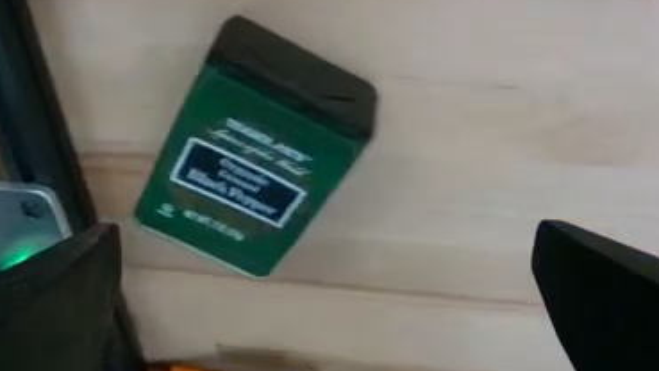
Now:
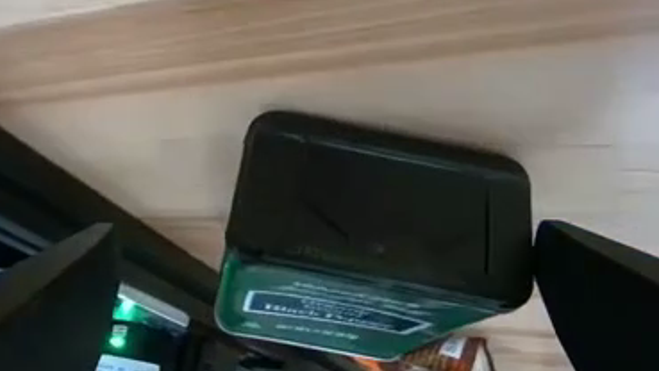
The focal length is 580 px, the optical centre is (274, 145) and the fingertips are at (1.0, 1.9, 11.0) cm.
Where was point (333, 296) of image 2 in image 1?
[247, 149]
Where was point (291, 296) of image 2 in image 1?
[217, 152]
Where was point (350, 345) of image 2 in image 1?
[233, 251]
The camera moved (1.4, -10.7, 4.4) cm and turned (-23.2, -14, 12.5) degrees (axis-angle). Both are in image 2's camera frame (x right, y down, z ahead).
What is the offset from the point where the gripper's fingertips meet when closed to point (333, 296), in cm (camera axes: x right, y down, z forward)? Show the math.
Same point in image 1: (247, 149)
Lens distortion: small
Corrected for the turn = (247, 149) rotated by (23.2, 14, -12.5) degrees = (369, -111)
Disparity in y = -111 - 296 = -407 px
Pixels from centre = -111 - 145 = -256 px
Depth = (focal length * move down - pixels from centre * move ahead) / disparity = (580 * (-10.7) - (-256) * 4.4) / (-407) = (-6206 - (-1126.4)) / (-407) = -5079.6 / (-407) = 12.5 cm
Right of the camera = (x - centre x) * depth / focal length = (333 - 274) * 12.5 / 580 = 1.3 cm
Down from the camera = (y - centre y) * depth / focal length = (296 - 145) * 12.5 / 580 = 3.3 cm
From the fingertips = (right, down, depth) - fingertips = (1.3, 3.3, 12.5) - (1.0, 1.9, 11.0) = (0.3, 1.4, 1.5) cm
Between the fingers? no
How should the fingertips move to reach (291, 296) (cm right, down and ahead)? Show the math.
Same point in image 1: (217, 152)
Lens distortion: small
Corrected for the turn = (217, 152) rotated by (23.2, 14, -12.5) degrees = (337, -98)
Disparity in y = -98 - 296 = -394 px
Pixels from centre = -98 - 145 = -243 px
Depth = (focal length * move down - pixels from centre * move ahead) / disparity = (580 * (-10.7) - (-243) * 4.4) / (-394) = (-6206 - (-1069.2)) / (-394) = -5136.8 / (-394) = 13.0 cm
Right of the camera = (x - centre x) * depth / focal length = (291 - 274) * 13.0 / 580 = 0.4 cm
Down from the camera = (y - centre y) * depth / focal length = (296 - 145) * 13.0 / 580 = 3.4 cm
From the fingertips = (right, down, depth) - fingertips = (0.4, 3.4, 13.0) - (1.0, 1.9, 11.0) = (-0.6, 1.5, 2.0) cm
Between the fingers? no
